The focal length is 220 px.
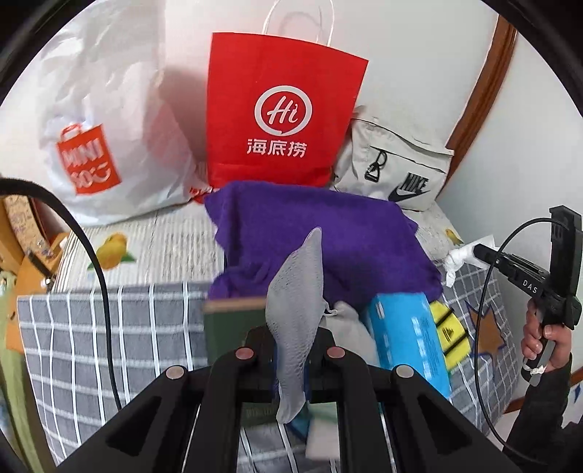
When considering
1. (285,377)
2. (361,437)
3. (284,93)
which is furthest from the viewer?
(284,93)

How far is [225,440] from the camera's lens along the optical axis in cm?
3.8

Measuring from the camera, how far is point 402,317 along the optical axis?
233 mm

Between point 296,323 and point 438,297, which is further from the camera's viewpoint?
point 438,297

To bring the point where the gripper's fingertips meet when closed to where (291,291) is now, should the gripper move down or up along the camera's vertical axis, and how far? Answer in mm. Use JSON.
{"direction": "up", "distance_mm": 18}

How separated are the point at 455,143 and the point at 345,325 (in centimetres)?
73.0

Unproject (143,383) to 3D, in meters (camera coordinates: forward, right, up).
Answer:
(0.174, -0.157, -0.142)

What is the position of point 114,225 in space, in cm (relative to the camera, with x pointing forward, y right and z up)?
(28.1, -27.9, 4.4)

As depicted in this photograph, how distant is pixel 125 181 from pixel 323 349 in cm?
29.0

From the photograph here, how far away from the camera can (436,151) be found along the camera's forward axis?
39.5 centimetres

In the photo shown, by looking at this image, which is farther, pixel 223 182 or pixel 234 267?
pixel 223 182

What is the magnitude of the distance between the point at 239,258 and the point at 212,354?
0.439 feet

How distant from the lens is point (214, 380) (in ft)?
0.196

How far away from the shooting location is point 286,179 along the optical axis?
0.385 meters

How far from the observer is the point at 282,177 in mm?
379

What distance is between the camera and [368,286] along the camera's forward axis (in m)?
0.314

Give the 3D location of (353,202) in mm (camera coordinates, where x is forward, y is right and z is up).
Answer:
(395, 122, 93)

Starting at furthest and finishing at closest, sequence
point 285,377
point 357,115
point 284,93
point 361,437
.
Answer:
point 357,115
point 284,93
point 285,377
point 361,437

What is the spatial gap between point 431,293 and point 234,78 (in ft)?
1.412

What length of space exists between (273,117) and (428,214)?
1.536 feet

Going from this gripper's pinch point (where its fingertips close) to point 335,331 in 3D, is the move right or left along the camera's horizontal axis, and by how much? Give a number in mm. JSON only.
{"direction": "right", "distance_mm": 47}

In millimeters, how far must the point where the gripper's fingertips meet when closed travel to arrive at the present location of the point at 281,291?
36

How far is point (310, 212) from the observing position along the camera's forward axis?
0.379m

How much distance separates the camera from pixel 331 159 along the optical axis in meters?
0.366

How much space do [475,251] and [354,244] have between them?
198 mm

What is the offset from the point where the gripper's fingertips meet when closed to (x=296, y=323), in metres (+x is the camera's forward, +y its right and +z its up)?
(-0.038, 0.004, 0.004)

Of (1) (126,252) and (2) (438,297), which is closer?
(1) (126,252)
